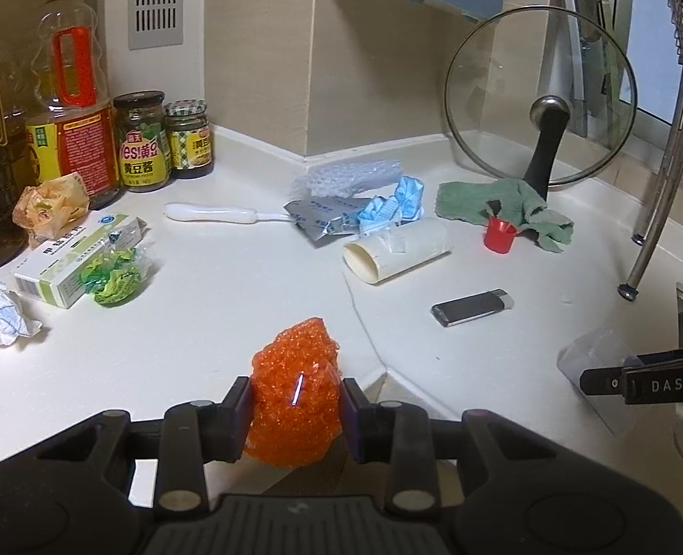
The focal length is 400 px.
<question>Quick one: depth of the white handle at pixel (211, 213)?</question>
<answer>40.5 cm</answer>
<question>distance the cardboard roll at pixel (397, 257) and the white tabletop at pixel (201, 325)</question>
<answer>17.4 cm</answer>
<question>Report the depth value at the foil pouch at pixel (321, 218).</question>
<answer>38.4 cm</answer>
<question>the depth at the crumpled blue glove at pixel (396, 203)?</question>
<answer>39.2 cm</answer>
